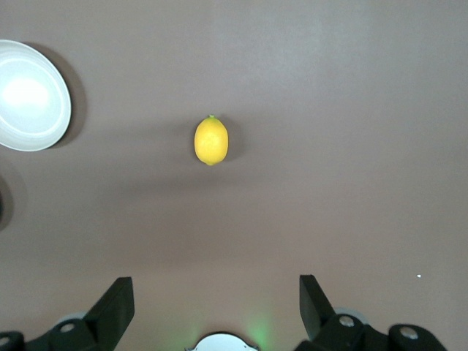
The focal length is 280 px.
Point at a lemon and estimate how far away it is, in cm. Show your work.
Position in the image: (212, 131)
Edge pixels: (211, 115), (211, 164)
Apparent size = 164 - 115 = 49 px
Actual size ≈ 9.0 cm
Distance from the camera = focal length * actual size / apparent size = 280 * 9.0 / 49 = 51.4 cm
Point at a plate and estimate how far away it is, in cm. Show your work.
Position in the image: (34, 95)
Edge pixels: (35, 50), (35, 151)
Apparent size = 151 - 50 = 101 px
Actual size ≈ 18.6 cm
Distance from the camera = focal length * actual size / apparent size = 280 * 18.6 / 101 = 51.6 cm
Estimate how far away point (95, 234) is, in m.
0.622
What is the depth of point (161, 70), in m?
0.523
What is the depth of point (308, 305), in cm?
13.1
